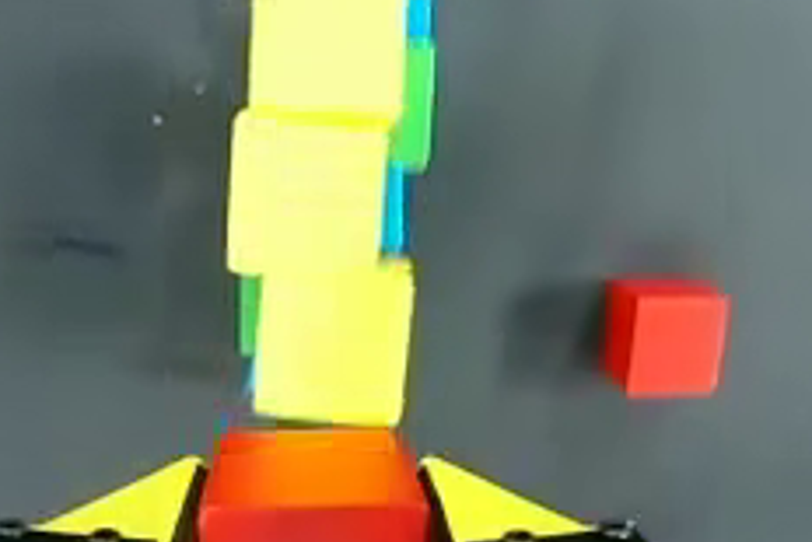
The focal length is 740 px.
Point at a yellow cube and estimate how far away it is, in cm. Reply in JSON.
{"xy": [327, 54], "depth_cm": 14.4}
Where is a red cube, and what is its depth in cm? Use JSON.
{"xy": [663, 330], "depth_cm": 19.6}
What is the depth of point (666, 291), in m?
0.205
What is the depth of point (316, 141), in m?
0.144
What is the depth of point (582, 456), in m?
0.230
